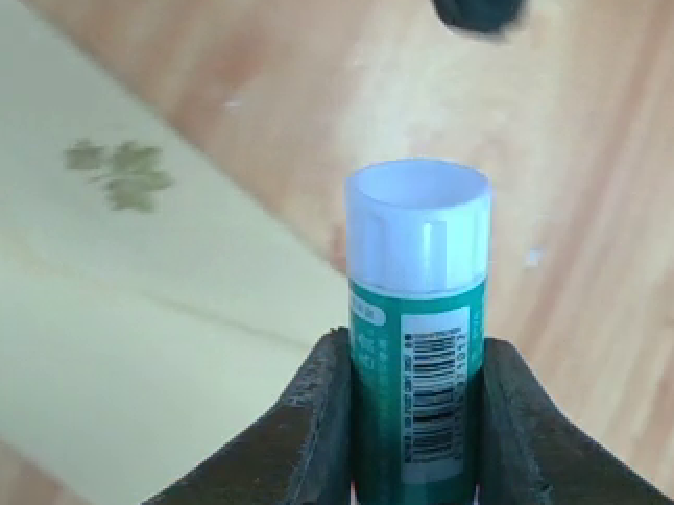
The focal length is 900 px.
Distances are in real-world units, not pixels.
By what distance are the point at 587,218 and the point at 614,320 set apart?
4.0 centimetres

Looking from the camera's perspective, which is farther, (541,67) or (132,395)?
(541,67)

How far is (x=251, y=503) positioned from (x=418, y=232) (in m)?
0.043

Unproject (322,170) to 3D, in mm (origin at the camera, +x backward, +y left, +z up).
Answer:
(-314, 4, 28)

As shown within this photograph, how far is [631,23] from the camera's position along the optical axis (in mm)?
333

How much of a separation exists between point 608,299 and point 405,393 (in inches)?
9.04

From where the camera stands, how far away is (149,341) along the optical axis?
304 millimetres

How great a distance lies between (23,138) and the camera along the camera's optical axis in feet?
0.971

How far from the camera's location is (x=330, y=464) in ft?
0.324

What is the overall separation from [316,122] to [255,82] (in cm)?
2.4

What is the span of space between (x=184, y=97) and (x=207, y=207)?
0.123 feet

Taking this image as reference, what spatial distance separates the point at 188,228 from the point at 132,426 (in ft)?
0.221

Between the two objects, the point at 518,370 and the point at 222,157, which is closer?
the point at 518,370

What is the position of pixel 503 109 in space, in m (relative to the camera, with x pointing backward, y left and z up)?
(-0.325, -0.061, 0.052)

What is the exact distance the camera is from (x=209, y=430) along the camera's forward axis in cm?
30.8

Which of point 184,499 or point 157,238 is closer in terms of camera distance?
point 184,499

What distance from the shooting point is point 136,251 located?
302 millimetres

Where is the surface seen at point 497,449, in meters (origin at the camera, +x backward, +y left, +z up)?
(-0.112, -0.020, -0.025)

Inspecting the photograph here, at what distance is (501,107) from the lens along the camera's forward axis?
12.78 inches

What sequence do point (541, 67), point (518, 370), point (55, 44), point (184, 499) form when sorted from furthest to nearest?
point (541, 67), point (55, 44), point (518, 370), point (184, 499)

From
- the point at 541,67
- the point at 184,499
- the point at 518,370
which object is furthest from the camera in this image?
the point at 541,67

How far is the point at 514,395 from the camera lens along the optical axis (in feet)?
0.371

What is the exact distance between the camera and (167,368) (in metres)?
0.305
